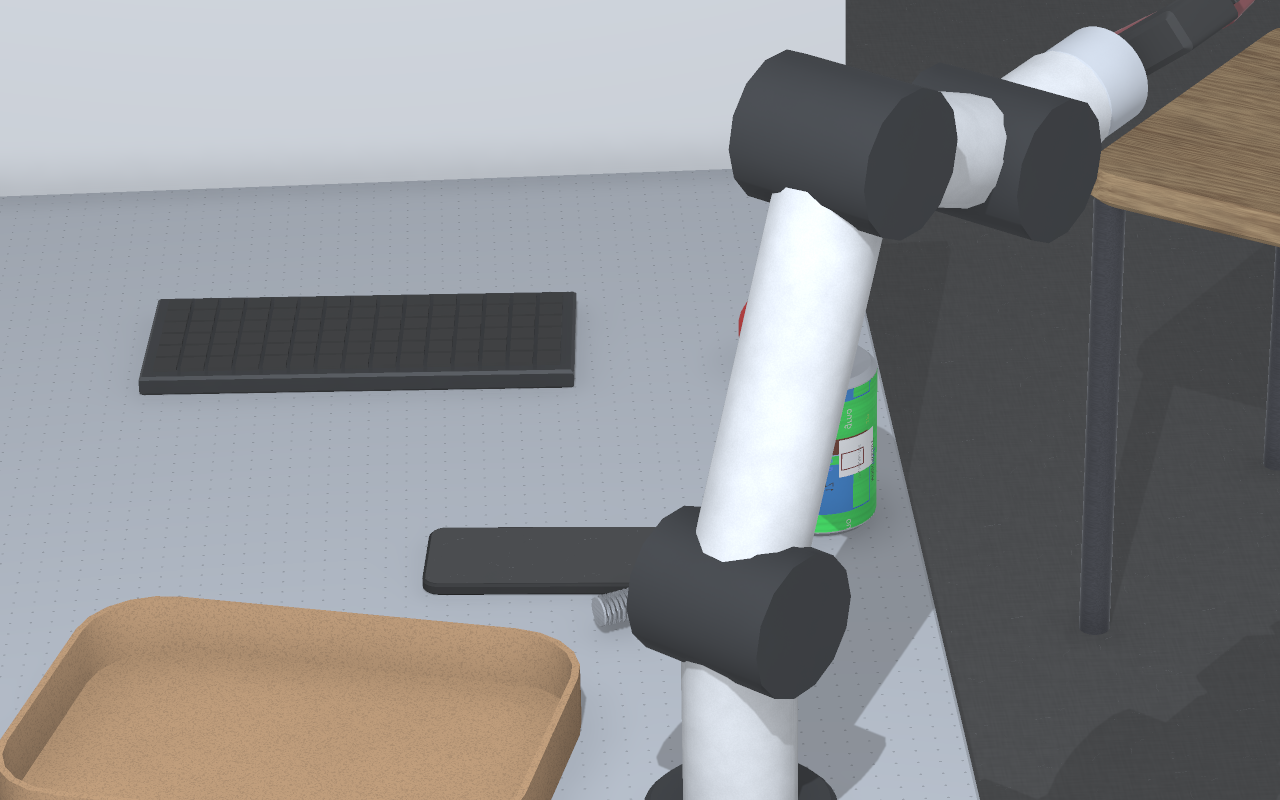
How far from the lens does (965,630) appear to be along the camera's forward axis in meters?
3.672

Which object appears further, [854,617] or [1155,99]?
[1155,99]

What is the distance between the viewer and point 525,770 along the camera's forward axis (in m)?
2.319

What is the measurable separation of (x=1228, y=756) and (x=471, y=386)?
0.996m

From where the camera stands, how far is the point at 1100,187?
3.458 metres

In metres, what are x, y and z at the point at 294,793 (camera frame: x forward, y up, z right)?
(2.301, -0.227, -0.199)

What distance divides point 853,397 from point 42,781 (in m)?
0.570

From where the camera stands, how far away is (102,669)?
2.431 meters

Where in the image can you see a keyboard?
(361,343)

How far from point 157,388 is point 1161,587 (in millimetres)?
1285

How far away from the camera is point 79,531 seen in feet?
8.513

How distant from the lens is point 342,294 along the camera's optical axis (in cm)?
291.0

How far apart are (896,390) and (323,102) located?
1189 millimetres

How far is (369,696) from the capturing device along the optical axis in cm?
239.6

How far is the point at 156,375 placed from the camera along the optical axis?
108.86 inches

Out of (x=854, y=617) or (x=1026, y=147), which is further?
(x=854, y=617)

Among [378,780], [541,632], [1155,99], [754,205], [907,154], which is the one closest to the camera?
[907,154]

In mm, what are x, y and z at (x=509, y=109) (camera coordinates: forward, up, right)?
(3069, 223, -100)
